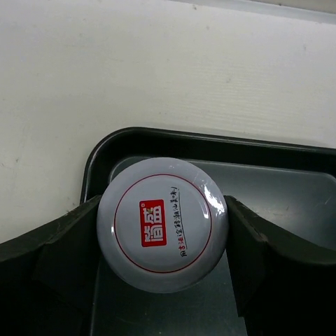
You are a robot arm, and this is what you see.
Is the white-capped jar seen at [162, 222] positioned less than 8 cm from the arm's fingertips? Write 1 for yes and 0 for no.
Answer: 1
